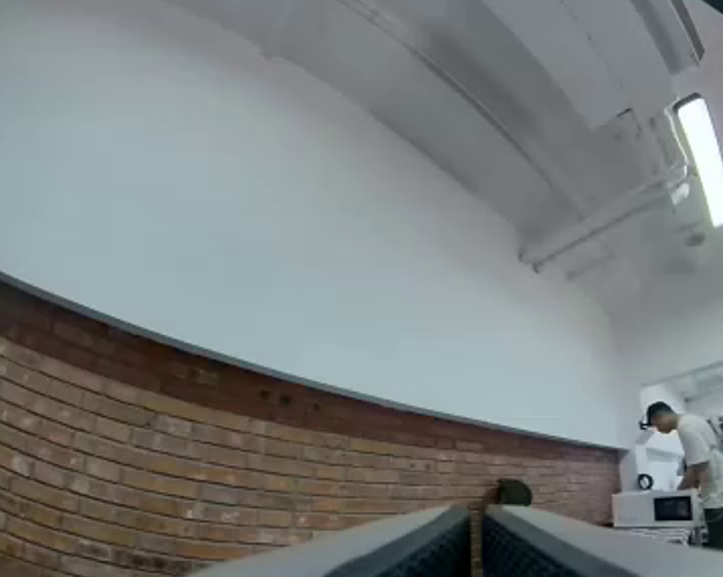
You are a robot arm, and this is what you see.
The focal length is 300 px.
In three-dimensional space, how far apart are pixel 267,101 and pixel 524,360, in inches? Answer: 77.4 in
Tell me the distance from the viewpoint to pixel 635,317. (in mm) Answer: 2356 mm
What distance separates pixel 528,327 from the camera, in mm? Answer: 1744 mm
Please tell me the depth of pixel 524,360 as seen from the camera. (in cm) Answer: 158.5 cm
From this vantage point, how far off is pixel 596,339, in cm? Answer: 226.3 cm
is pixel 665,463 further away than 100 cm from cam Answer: Yes
